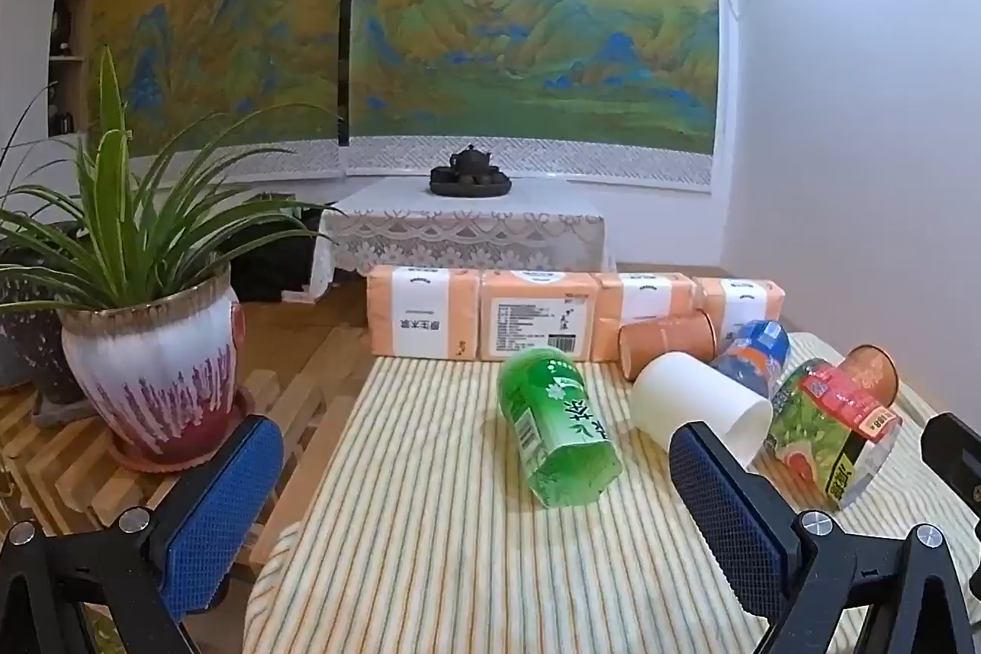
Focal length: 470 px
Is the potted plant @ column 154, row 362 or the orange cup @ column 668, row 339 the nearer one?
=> Checking the potted plant @ column 154, row 362 against the orange cup @ column 668, row 339, the one with less depth is the potted plant.
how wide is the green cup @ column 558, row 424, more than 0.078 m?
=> no
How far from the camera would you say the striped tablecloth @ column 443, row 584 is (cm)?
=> The estimated depth of the striped tablecloth @ column 443, row 584 from the camera is 22.5 cm.
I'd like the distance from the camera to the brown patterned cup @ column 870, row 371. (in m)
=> The brown patterned cup @ column 870, row 371 is at a depth of 0.312 m.
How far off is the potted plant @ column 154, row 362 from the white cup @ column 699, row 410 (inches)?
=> Measured point to point, the white cup @ column 699, row 410 and the potted plant @ column 154, row 362 are 14.7 in apart.
